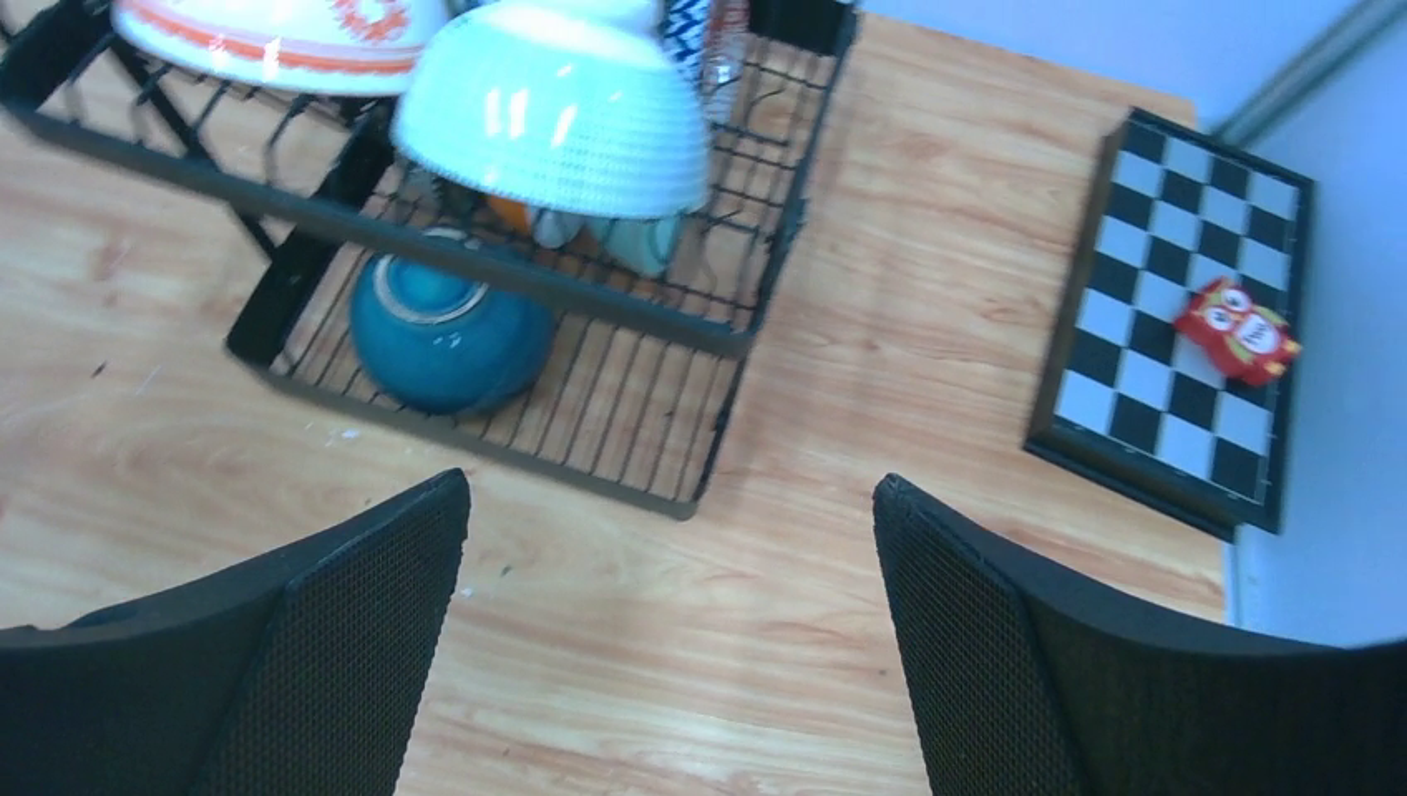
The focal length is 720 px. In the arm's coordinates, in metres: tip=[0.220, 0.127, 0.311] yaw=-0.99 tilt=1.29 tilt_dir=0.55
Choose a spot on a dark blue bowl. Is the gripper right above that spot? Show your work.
Dark blue bowl: at (452, 339)
Spot straight below the gripper: (643, 631)
Gap right in the image: about -0.111 m
Gap up in the image: about 0.143 m
Image right, in the arm's axes = (cos(yaw), sin(yaw)) = (cos(-0.99), sin(-0.99)) = (0.549, -0.836)
Image up, in the arm's axes = (-sin(yaw), cos(yaw)) = (0.836, 0.549)
Move = gap right * image right + gap up * image up = -0.111 * (0.549, -0.836) + 0.143 * (0.836, 0.549) = (0.059, 0.171) m
New position = tip + move = (0.220, 0.127) + (0.059, 0.171) = (0.279, 0.298) m
Distance to move = sqrt(0.059^2 + 0.171^2) = 0.181 m
Lined up (within 0.02 m)? 0.181 >= 0.02, so no
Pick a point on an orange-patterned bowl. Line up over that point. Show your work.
Orange-patterned bowl: at (339, 48)
Spot straight below the gripper: (643, 631)
Gap right in the image: about -0.111 m
Gap up in the image: about 0.158 m
Image right, in the arm's axes = (cos(yaw), sin(yaw)) = (cos(-0.99), sin(-0.99)) = (0.549, -0.836)
Image up, in the arm's axes = (-sin(yaw), cos(yaw)) = (0.836, 0.549)
Move = gap right * image right + gap up * image up = -0.111 * (0.549, -0.836) + 0.158 * (0.836, 0.549) = (0.071, 0.180) m
New position = tip + move = (0.220, 0.127) + (0.071, 0.180) = (0.291, 0.307) m
Distance to move = sqrt(0.071^2 + 0.180^2) = 0.193 m
Lined up already (within 0.02 m)? 0.193 >= 0.02, so no
